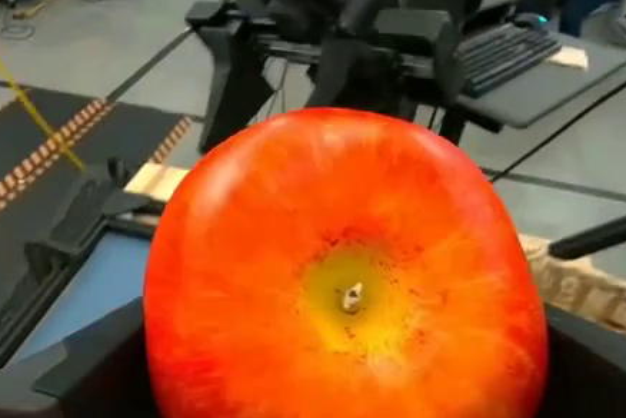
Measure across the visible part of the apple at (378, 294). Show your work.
Physical size ≈ 6.4 cm
Endpoints: (145, 294), (536, 294)
Size in the image = 536 − 145 = 391 px
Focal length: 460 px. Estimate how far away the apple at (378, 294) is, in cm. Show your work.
Distance from the camera = focal length × physical size / size in the image = 460 × 6.4 / 391 = 7.5 cm
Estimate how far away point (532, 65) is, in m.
1.081
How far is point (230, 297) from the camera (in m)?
0.071
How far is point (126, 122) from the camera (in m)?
2.565
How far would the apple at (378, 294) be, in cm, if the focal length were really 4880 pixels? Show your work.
Distance from the camera = focal length × physical size / size in the image = 4880 × 6.4 / 391 = 79.9 cm
